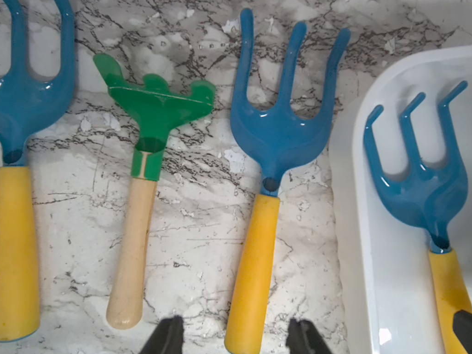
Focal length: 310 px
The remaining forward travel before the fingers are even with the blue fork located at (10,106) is 0.133 metres.
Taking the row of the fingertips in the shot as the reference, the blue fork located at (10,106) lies above it.
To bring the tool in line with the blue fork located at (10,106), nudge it left.
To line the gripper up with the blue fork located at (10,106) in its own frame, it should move 0.146 metres to the left and 0.025 metres up.
